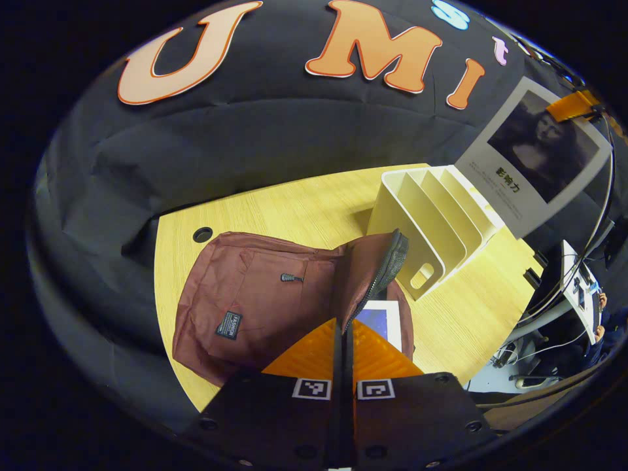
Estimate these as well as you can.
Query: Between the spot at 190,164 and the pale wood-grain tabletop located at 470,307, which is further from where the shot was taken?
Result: The spot at 190,164
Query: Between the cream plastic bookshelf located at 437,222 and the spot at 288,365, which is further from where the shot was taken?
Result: The cream plastic bookshelf located at 437,222
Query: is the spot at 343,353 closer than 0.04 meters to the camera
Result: Nope
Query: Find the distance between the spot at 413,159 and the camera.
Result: 78.0 centimeters
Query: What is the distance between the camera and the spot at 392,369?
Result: 7.3 centimeters
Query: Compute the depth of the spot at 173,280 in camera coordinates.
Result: 40.8 centimeters
